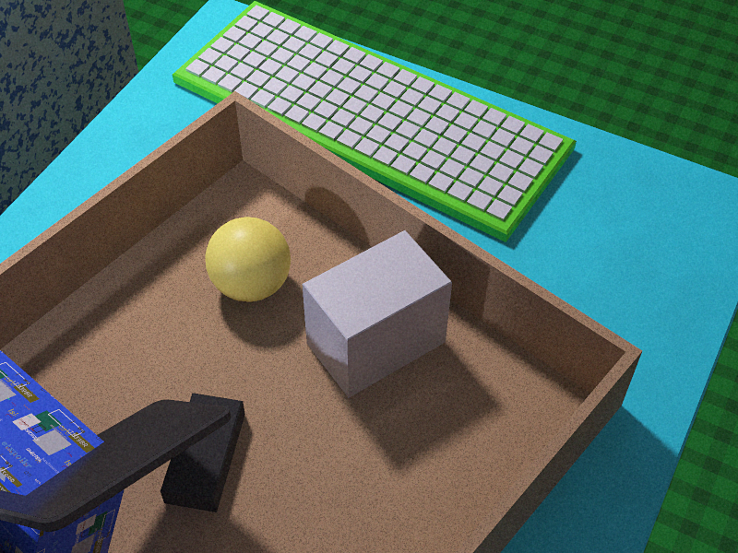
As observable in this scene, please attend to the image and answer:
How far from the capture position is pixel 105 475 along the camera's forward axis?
632 millimetres

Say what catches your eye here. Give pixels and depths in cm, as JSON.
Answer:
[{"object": "block", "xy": [204, 462], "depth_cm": 74.1}, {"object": "ball", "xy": [247, 259], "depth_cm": 80.2}]

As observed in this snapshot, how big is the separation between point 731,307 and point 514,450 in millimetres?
227

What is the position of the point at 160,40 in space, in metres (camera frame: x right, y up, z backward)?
(-0.445, 0.506, -2.267)

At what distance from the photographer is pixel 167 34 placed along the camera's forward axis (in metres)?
2.278

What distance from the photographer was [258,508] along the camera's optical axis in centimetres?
74.3

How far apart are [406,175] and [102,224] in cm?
26.0

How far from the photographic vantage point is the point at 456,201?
0.902 metres

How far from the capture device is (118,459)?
651 millimetres

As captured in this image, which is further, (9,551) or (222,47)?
(222,47)

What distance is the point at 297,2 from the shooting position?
2.345 metres

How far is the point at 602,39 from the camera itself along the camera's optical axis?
2275 mm

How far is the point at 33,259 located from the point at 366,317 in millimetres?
259

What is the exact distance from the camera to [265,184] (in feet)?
3.042

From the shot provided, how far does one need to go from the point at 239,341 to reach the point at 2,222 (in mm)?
245

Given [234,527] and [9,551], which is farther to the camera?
[234,527]

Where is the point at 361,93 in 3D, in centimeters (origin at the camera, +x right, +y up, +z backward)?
(-0.7, 16.9, -97.7)
